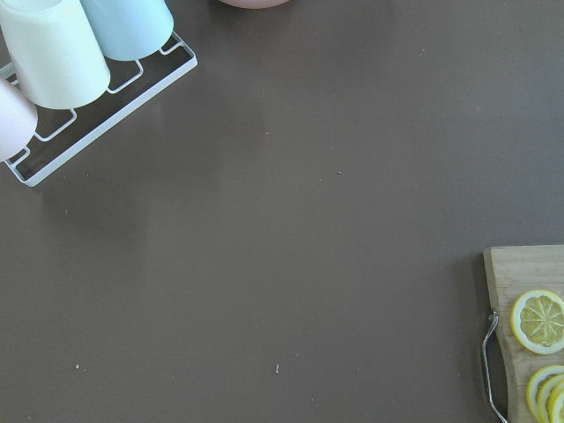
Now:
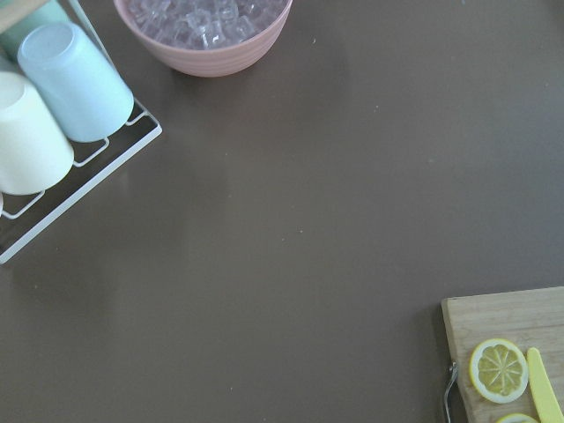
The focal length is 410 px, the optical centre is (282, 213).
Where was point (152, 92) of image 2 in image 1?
[187, 22]
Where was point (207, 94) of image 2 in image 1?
[245, 27]
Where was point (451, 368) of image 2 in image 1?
[491, 317]
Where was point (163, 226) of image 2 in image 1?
[196, 159]
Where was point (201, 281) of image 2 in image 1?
[234, 217]
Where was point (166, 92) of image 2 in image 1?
[202, 23]
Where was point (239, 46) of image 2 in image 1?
out of view
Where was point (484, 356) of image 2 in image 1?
[527, 306]
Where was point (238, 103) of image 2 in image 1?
[277, 38]
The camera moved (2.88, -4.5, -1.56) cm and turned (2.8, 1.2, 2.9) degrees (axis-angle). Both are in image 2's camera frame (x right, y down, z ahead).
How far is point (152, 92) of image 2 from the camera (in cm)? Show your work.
Same point in image 1: (187, 22)
Lens distortion: small
With the camera's turn undone = (187, 22) rotated by (-2.8, -1.2, -2.9) degrees = (171, 50)
Disparity in y = 50 − 92 = -42 px
Pixels from centre = 50 − 213 = -163 px
Depth = (focal length × move down − pixels from centre × move ahead) ÷ disparity = (410 × (-4.5) − (-163) × (-1.56)) ÷ (-42) = (-1845 − 254.28) ÷ (-42) = -2099.28 ÷ (-42) = 50.0 cm
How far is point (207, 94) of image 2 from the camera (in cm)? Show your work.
Same point in image 1: (245, 27)
Lens distortion: small
With the camera's turn undone = (245, 27) rotated by (-2.8, -1.2, -2.9) degrees = (228, 53)
Disparity in y = 53 − 94 = -41 px
Pixels from centre = 53 − 213 = -160 px
Depth = (focal length × move down − pixels from centre × move ahead) ÷ disparity = (410 × (-4.5) − (-160) × (-1.56)) ÷ (-41) = (-1845 − 249.6) ÷ (-41) = -2094.6 ÷ (-41) = 51.1 cm
